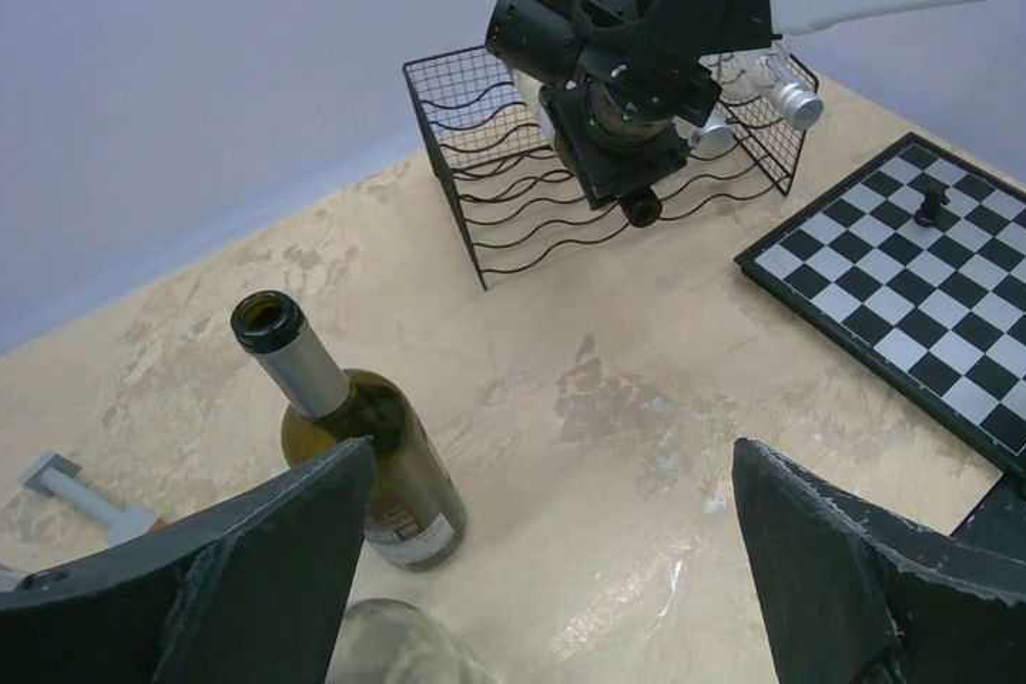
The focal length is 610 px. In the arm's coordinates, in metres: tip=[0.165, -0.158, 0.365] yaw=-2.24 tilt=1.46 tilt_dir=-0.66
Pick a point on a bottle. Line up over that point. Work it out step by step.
Bottle: at (346, 402)
Spot straight below the gripper: (590, 669)
Error right in the image: about -0.121 m
Error up in the image: about 0.095 m
Image right, in the arm's axes = (cos(yaw), sin(yaw)) = (cos(-2.24), sin(-2.24)) = (-0.620, -0.784)
Image up, in the arm's axes = (-sin(yaw), cos(yaw)) = (0.784, -0.620)
Move = error right * image right + error up * image up = -0.121 * (-0.620, -0.784) + 0.095 * (0.784, -0.620) = (0.150, 0.036) m
Target = tip + move = (0.165, -0.158) + (0.150, 0.036) = (0.315, -0.122) m
Length of the move = sqrt(0.150^2 + 0.036^2) = 0.154 m
Lined up already (within 0.02 m)? 0.154 >= 0.02, so no
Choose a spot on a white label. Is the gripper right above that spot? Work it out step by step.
White label: at (405, 552)
Spot straight below the gripper: (590, 669)
Error right in the image: about -0.126 m
Error up in the image: about 0.065 m
Image right, in the arm's axes = (cos(yaw), sin(yaw)) = (cos(-2.24), sin(-2.24)) = (-0.620, -0.784)
Image up, in the arm's axes = (-sin(yaw), cos(yaw)) = (0.784, -0.620)
Move = error right * image right + error up * image up = -0.126 * (-0.620, -0.784) + 0.065 * (0.784, -0.620) = (0.129, 0.058) m
Target = tip + move = (0.165, -0.158) + (0.129, 0.058) = (0.294, -0.100) m
Length of the move = sqrt(0.129^2 + 0.058^2) = 0.141 m
Lined up (within 0.02 m)? 0.141 >= 0.02, so no
